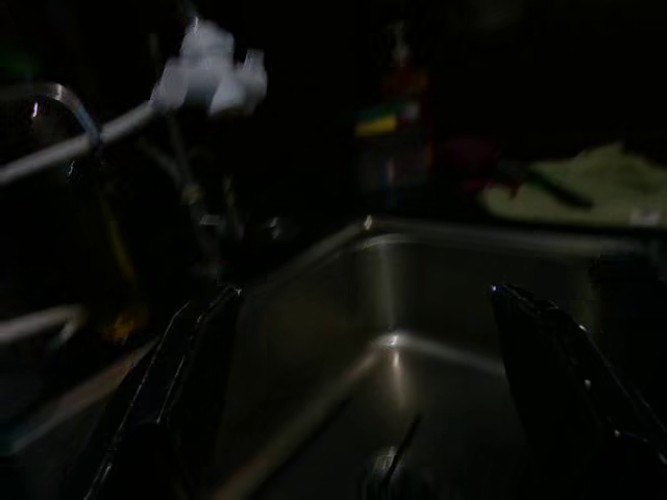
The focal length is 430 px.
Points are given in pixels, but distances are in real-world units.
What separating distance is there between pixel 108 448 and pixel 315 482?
18.80 inches

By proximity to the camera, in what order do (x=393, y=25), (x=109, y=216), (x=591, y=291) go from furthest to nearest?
(x=393, y=25), (x=591, y=291), (x=109, y=216)

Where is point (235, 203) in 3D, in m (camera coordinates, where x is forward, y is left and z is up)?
(0.471, 0.111, 0.048)

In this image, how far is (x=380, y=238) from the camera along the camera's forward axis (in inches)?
24.19

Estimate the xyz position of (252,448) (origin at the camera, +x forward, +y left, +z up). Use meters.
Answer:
(0.495, 0.096, -0.234)

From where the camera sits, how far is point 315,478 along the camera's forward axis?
1.580 ft

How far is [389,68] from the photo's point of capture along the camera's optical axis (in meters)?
0.75

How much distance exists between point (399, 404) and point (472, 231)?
247mm

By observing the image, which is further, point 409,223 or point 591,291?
point 409,223

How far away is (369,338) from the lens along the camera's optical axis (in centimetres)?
62.9

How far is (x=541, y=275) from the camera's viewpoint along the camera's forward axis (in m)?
0.50

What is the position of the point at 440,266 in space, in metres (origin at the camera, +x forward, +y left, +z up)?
(0.581, -0.143, -0.025)

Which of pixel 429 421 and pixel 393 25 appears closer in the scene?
pixel 429 421

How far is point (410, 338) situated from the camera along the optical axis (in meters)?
0.63

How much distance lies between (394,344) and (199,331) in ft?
1.89

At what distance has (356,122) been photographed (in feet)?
2.31

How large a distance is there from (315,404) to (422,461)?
0.495 ft

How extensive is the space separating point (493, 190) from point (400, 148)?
0.18 meters

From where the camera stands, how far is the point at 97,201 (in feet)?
1.24

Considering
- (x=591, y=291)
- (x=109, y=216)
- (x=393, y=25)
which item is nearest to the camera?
(x=109, y=216)

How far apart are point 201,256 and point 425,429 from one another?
13.50 inches

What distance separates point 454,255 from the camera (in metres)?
0.57
